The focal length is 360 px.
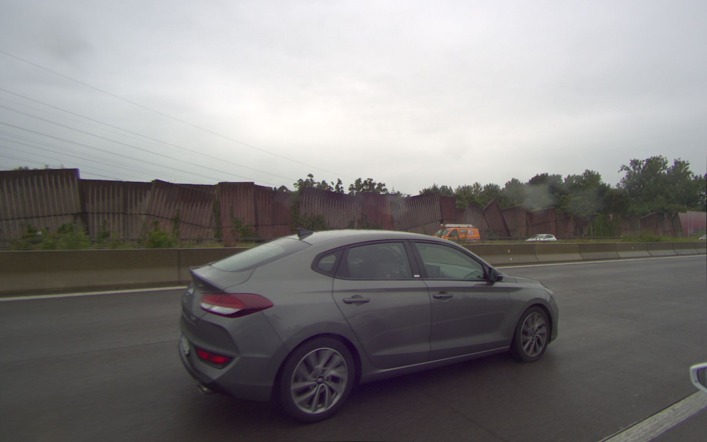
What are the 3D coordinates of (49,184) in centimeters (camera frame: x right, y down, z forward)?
(-2035, -250, 2409)

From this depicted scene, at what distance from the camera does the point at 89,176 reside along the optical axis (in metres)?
25.4

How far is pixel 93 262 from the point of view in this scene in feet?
26.2

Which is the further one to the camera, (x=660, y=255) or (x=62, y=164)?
(x=62, y=164)

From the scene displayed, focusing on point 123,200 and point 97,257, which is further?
point 123,200

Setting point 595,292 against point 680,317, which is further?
point 595,292

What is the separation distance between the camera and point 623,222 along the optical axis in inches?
2491

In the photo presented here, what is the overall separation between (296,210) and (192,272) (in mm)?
30816

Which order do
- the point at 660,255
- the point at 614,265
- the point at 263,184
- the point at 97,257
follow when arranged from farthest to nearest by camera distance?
the point at 263,184
the point at 660,255
the point at 614,265
the point at 97,257

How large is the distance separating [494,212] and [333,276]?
46.8m

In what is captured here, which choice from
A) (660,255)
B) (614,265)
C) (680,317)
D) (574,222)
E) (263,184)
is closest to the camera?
(680,317)

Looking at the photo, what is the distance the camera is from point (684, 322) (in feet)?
18.8

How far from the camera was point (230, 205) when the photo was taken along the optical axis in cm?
2988

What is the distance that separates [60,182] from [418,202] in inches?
1218

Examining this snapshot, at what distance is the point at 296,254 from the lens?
2895mm

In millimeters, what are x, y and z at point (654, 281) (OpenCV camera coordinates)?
(8249, 1533, 10017)

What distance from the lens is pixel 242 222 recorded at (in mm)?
30242

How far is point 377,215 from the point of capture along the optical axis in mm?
37520

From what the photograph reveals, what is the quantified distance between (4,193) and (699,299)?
109 ft

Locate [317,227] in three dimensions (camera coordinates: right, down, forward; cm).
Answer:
(-361, 32, 3361)

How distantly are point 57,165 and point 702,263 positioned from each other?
36.2 meters

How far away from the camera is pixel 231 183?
29941mm

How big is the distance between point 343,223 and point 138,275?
31.7 meters
